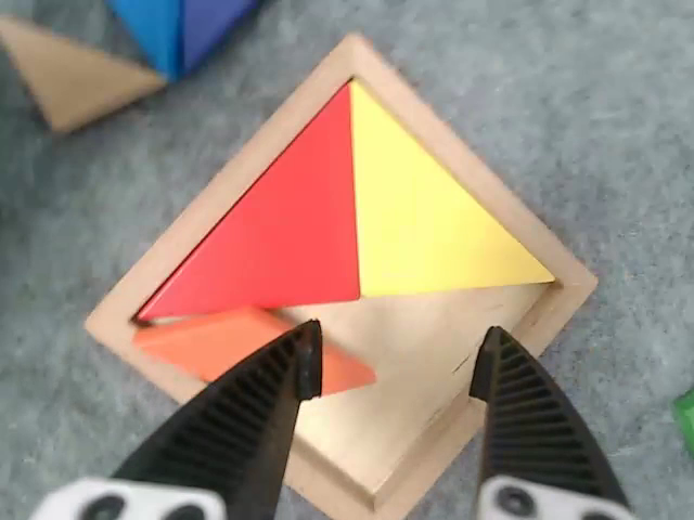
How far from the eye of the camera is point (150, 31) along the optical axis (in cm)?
15.3

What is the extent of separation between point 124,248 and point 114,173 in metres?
0.024

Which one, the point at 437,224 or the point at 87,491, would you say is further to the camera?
the point at 437,224

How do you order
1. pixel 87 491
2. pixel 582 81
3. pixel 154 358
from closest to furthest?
pixel 87 491 → pixel 154 358 → pixel 582 81

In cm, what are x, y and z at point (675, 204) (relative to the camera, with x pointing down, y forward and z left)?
(-2.2, 18.9, -12.2)

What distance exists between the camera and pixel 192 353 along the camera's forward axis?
0.501 feet

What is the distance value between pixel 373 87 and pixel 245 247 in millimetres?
67

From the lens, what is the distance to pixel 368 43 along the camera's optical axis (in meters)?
0.159

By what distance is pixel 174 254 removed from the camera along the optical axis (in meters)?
0.153

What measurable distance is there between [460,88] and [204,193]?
0.313 ft

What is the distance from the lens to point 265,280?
158 millimetres

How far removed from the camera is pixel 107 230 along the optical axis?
0.159 m

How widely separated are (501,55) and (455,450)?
5.54 inches

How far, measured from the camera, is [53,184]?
15.7 cm

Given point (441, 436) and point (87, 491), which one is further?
point (441, 436)

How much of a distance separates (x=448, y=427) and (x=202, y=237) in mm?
107

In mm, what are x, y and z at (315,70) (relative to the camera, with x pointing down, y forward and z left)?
(-61, 158, 14)

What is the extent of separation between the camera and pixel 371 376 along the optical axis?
0.169 m

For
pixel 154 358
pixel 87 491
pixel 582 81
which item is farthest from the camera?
pixel 582 81

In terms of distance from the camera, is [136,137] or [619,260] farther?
[619,260]

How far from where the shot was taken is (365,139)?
0.161 m

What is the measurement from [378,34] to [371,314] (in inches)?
3.82

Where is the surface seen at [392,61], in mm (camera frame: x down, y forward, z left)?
(-69, 170, -12)
